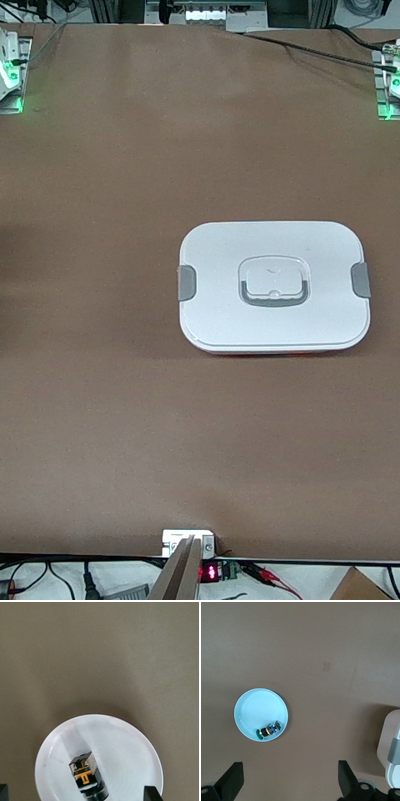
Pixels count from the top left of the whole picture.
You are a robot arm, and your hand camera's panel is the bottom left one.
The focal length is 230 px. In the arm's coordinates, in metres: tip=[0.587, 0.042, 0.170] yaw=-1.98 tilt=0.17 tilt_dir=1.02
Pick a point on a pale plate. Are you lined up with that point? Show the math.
Pale plate: pixel (124, 742)
Going straight down, the gripper lands at: (103, 738)
Error right in the picture ~ 0.029 m
Error up in the picture ~ -0.005 m
Picture right, in the arm's axes = (cos(yaw), sin(yaw)) = (cos(-1.98), sin(-1.98)) = (-0.398, -0.917)
Picture up, in the arm's axes = (-sin(yaw), cos(yaw)) = (0.917, -0.398)
Move = error right * picture right + error up * picture up = 0.029 * (-0.398, -0.917) + (-0.005) * (0.917, -0.398) = (-0.016, -0.025) m
New position = tip + move = (0.587, 0.042) + (-0.016, -0.025) = (0.571, 0.017) m
Distance to move = sqrt((-0.016)**2 + (-0.025)**2) = 0.030 m
Lined up (within 0.02 m)? 0.030 >= 0.02, so no
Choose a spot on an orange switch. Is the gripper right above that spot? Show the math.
Orange switch: pixel (90, 779)
Going straight down, the gripper lands at: (103, 738)
Error right in the picture ~ -0.016 m
Error up in the picture ~ -0.049 m
Picture right, in the arm's axes = (cos(yaw), sin(yaw)) = (cos(-1.98), sin(-1.98)) = (-0.398, -0.917)
Picture up, in the arm's axes = (-sin(yaw), cos(yaw)) = (0.917, -0.398)
Move = error right * picture right + error up * picture up = -0.016 * (-0.398, -0.917) + (-0.049) * (0.917, -0.398) = (-0.039, 0.034) m
New position = tip + move = (0.587, 0.042) + (-0.039, 0.034) = (0.548, 0.076) m
Distance to move = sqrt((-0.039)**2 + 0.034**2) = 0.052 m
Lined up (within 0.02 m)? 0.052 >= 0.02, so no
